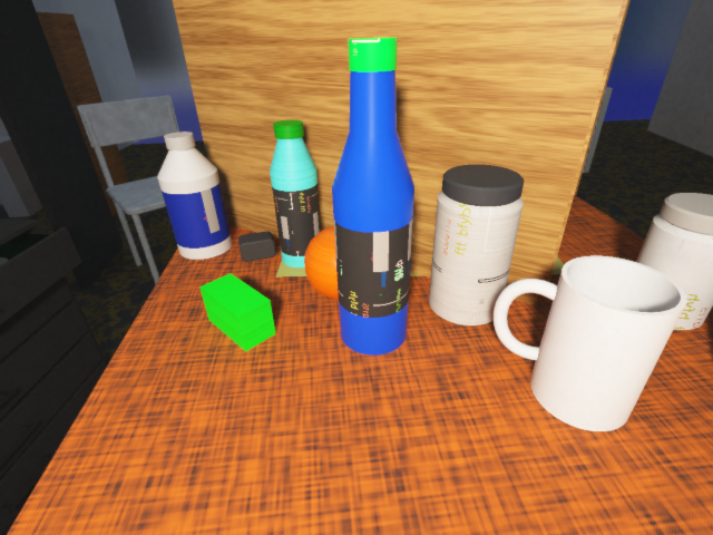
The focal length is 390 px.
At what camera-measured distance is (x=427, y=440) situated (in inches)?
10.38

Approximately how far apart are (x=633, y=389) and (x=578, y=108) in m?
0.201

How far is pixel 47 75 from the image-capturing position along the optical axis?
185.5 centimetres

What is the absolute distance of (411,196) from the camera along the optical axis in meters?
0.278

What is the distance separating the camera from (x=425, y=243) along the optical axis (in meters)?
0.417

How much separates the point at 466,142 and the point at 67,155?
226.7 cm

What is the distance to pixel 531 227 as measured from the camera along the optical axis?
0.354 m

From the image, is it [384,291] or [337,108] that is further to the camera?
[337,108]

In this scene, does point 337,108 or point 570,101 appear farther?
point 337,108

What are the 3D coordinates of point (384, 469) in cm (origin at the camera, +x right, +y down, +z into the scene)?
(1.8, 12.7, 24.7)

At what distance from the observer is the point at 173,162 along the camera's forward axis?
1.421 ft

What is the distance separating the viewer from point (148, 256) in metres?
1.881

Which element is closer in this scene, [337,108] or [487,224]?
[487,224]

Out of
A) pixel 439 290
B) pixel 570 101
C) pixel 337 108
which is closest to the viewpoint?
pixel 570 101

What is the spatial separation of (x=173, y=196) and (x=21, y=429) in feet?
3.605

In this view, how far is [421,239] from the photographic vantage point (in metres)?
0.417

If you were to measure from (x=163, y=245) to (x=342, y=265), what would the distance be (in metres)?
2.451

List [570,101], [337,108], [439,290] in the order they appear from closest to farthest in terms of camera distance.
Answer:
1. [570,101]
2. [439,290]
3. [337,108]

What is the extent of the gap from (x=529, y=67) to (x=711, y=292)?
235 mm

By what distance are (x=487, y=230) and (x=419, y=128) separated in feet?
0.401

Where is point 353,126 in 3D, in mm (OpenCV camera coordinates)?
(-2, -92, 257)

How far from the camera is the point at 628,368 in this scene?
0.774 feet

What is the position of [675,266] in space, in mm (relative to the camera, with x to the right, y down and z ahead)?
(260, 0, 322)
